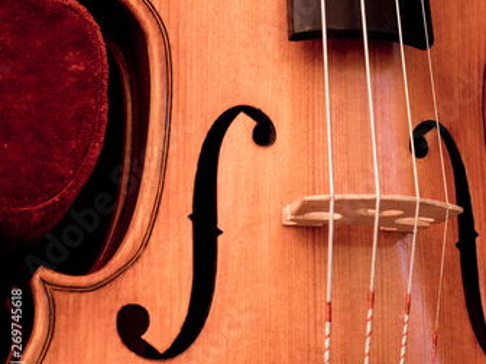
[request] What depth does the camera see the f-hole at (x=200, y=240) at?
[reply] 14.4 inches
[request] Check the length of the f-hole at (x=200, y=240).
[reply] 3.0 inches
